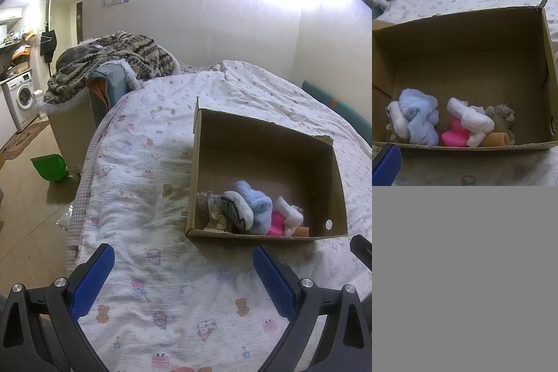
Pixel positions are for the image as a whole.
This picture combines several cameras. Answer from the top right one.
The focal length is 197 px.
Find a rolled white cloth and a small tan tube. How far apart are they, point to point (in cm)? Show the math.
Rolled white cloth: at (473, 118), depth ≈ 24.6 cm
Small tan tube: at (497, 140), depth ≈ 24.2 cm
Difference in the image plane ≈ 4.1 cm
Depth difference = 24.6 - 24.2 = 0.4 cm
Distance = sqrt(difference in the image plane^2 + depth difference^2) = sqrt(4.1^2 + 0.4^2) = 4.1 cm
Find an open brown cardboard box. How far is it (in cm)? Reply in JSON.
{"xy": [555, 92], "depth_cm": 21.3}
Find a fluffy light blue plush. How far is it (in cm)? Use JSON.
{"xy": [419, 121], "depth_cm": 23.7}
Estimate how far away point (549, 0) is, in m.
0.648
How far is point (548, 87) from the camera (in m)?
0.248
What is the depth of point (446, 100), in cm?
32.6
